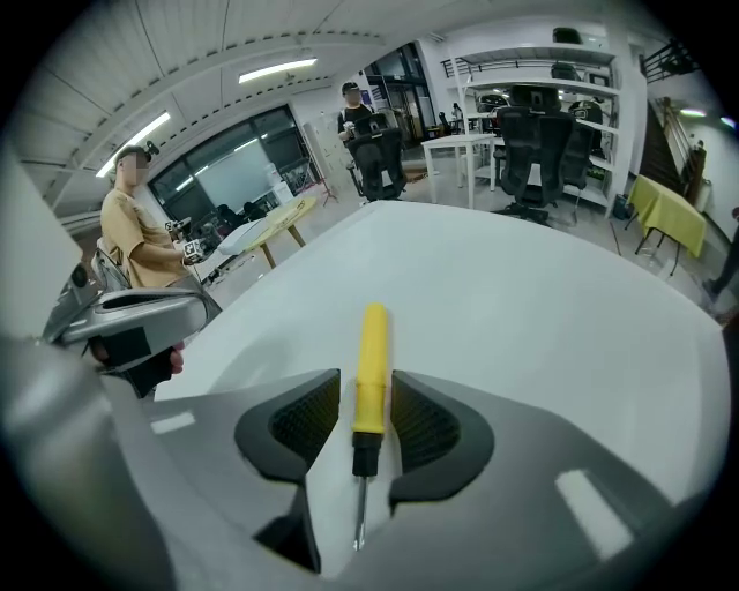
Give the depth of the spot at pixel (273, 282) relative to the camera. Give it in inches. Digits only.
10.6
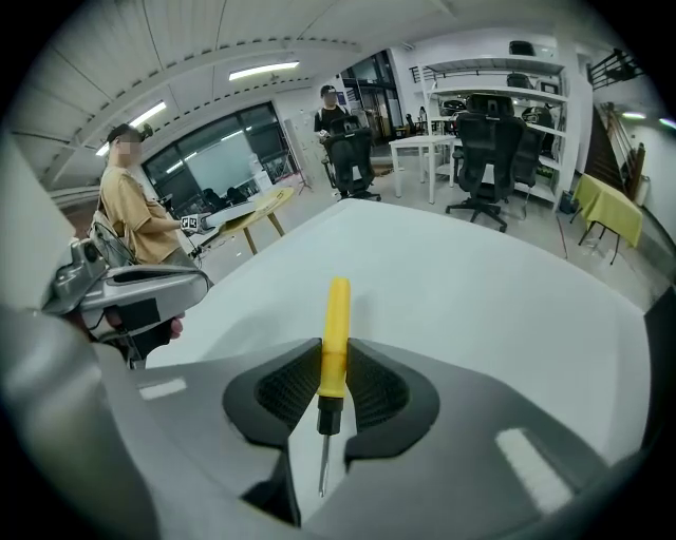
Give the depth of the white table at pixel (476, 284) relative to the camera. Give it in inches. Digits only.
5.6
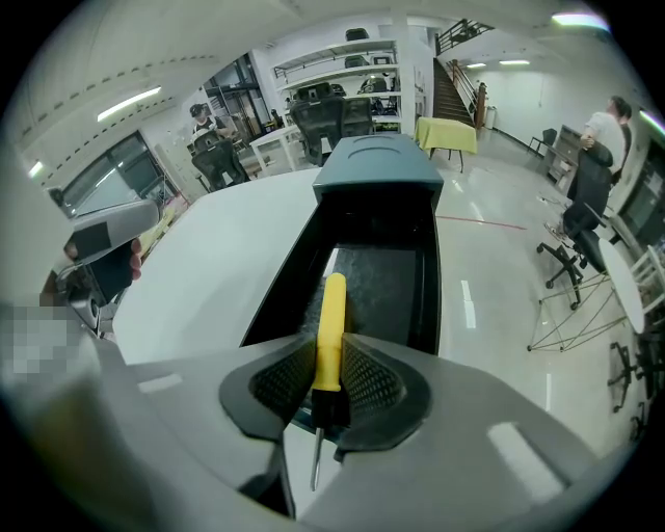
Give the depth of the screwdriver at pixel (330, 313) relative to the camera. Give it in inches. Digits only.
4.6
